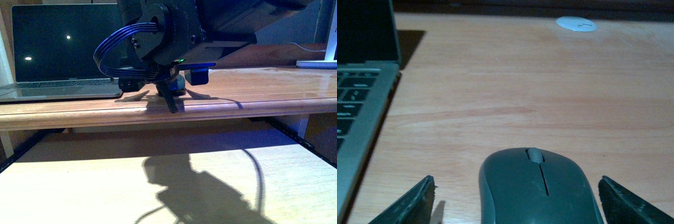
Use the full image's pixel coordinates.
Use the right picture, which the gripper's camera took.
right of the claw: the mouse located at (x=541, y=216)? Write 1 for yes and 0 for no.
1
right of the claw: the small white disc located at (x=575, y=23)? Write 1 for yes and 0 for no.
1
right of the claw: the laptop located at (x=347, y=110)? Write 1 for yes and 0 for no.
0
